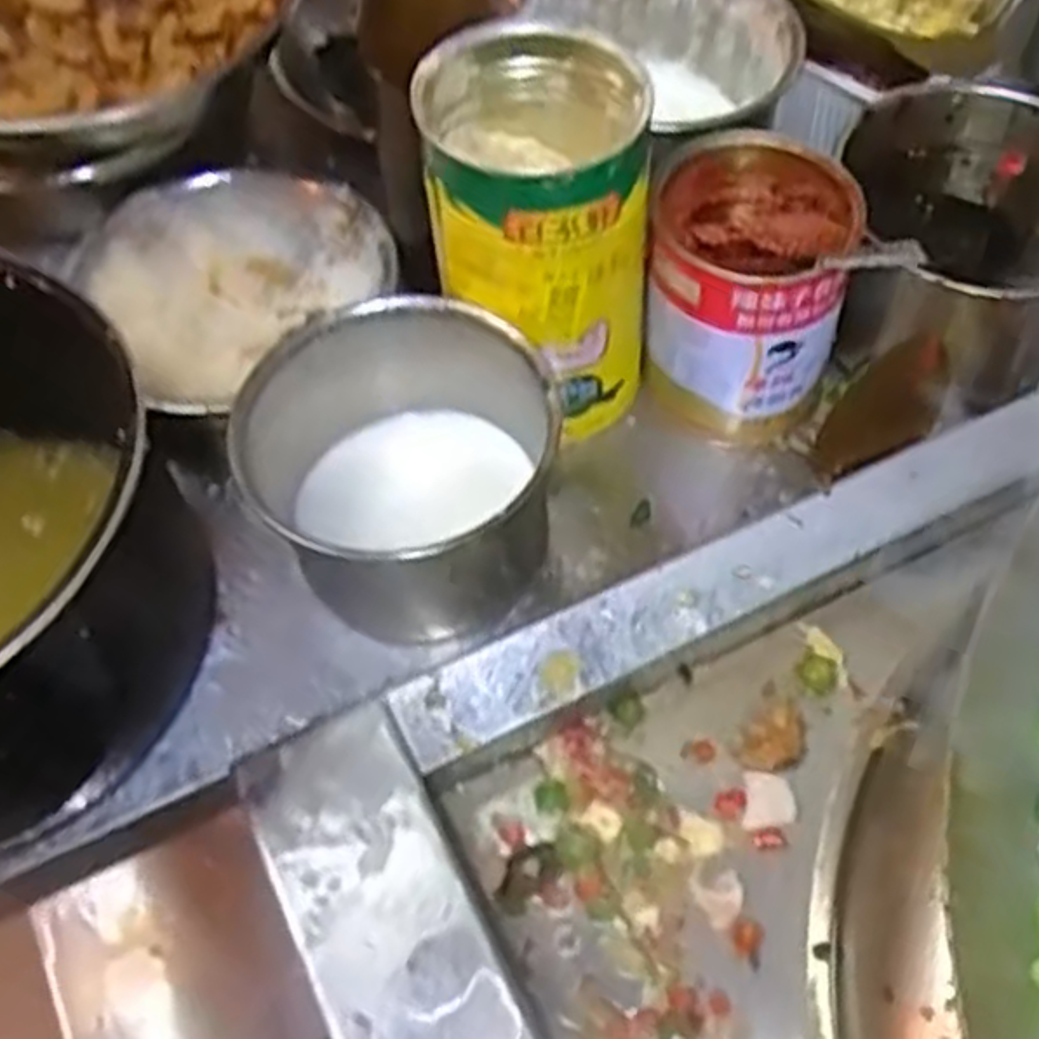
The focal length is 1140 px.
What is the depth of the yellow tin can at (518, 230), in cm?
56.3
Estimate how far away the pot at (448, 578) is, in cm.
54.2
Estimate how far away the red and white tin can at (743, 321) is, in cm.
60.1
